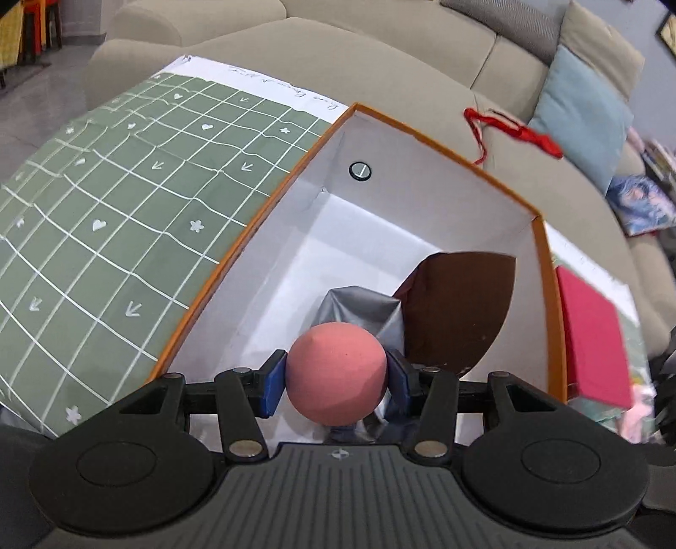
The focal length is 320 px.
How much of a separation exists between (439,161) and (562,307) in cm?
16.3

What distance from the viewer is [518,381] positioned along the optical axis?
84 millimetres

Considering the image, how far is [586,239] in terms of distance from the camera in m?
0.565

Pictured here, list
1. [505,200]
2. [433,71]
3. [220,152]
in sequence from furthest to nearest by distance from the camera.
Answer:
[433,71]
[220,152]
[505,200]

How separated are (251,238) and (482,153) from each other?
0.605m

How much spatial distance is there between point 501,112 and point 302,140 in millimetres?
795

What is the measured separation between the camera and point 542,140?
0.704m

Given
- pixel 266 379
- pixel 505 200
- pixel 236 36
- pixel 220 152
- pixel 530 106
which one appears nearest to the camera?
pixel 266 379

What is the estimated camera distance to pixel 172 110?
33.1cm

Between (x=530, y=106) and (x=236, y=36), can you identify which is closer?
(x=236, y=36)

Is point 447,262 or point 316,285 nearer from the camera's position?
point 447,262

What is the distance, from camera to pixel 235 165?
31.0 centimetres

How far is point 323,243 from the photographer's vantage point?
292 millimetres

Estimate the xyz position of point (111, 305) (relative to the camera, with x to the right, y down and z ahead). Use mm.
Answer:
(-174, 18, 196)

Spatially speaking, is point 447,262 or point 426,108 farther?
point 426,108

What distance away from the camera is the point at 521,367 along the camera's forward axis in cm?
20.6

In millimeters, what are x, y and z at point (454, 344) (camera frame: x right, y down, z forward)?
(82, 44, 212)

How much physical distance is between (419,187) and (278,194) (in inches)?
6.97

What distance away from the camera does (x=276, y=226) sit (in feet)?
0.639

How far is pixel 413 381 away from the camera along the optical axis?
100 mm

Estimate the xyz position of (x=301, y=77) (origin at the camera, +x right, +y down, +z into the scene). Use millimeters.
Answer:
(-71, -380, 496)

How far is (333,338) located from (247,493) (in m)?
0.080

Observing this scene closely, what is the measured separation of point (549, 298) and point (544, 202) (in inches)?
19.19
